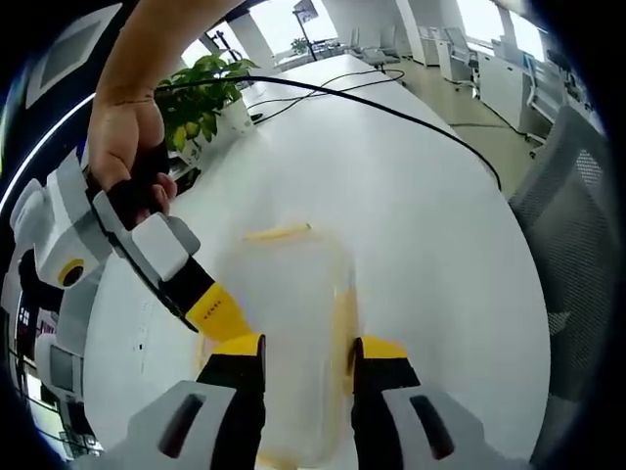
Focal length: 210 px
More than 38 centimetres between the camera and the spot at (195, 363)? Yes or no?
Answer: no
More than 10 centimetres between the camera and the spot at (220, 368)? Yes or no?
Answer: no
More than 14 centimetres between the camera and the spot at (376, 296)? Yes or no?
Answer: yes
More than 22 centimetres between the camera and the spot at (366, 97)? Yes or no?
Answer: yes
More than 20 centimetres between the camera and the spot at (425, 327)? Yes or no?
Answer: no
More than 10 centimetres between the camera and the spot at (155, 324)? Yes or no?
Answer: yes
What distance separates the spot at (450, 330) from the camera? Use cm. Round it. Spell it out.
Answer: fourteen centimetres
